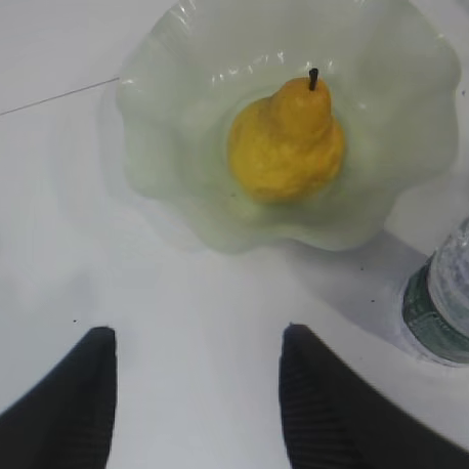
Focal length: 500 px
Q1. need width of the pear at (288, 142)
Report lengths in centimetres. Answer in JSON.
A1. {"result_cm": 7.2}

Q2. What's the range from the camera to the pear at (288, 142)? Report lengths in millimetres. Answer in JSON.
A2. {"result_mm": 300}

